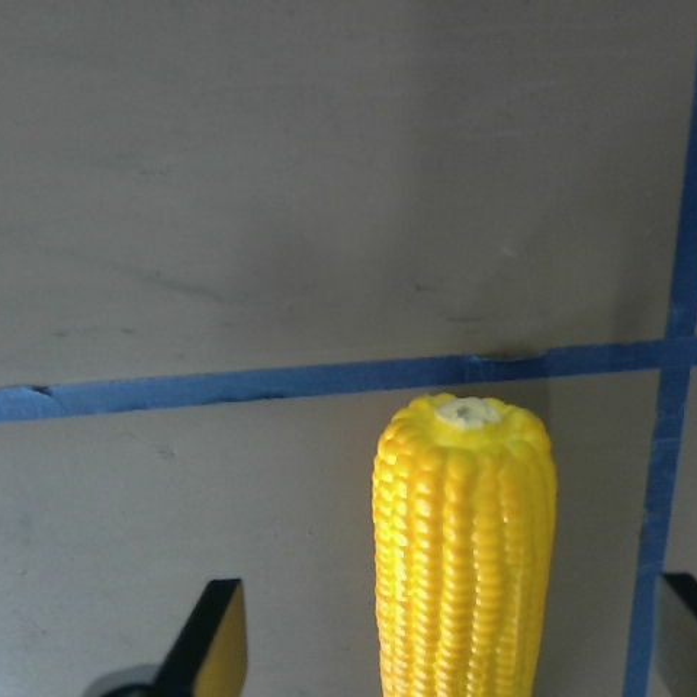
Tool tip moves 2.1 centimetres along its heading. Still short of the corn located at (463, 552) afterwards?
No.

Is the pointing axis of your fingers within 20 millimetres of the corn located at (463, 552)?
Yes.

